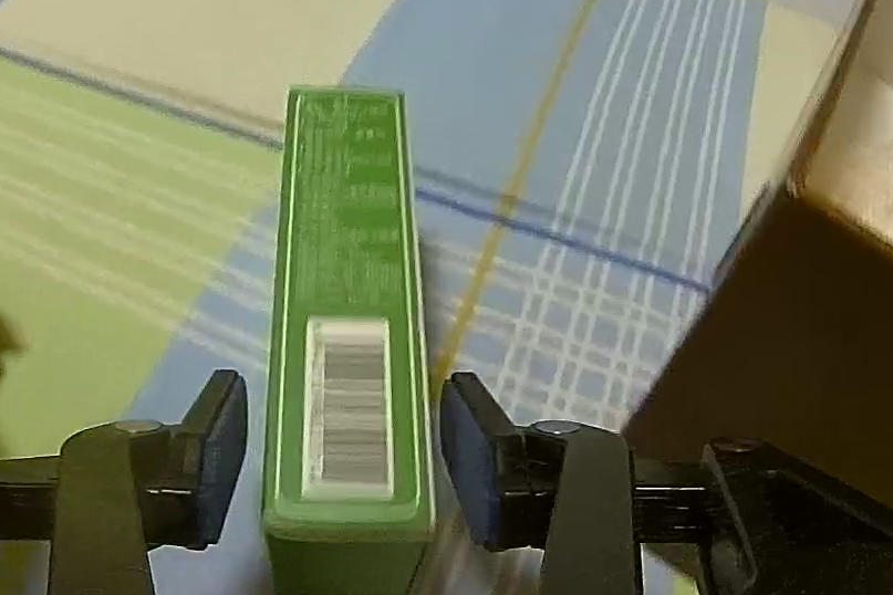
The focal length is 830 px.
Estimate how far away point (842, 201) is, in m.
0.186
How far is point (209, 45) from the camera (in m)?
0.296
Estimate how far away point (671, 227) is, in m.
0.248
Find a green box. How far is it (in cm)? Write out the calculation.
Pixel: (348, 404)
Opposite edges: (271, 346), (424, 346)
Span in the image = 424 - 271 = 153 px
True span ~ 2.6 cm
Distance from the camera = focal length * true span / span in the image = 830 * 2.6 / 153 = 14.1 cm
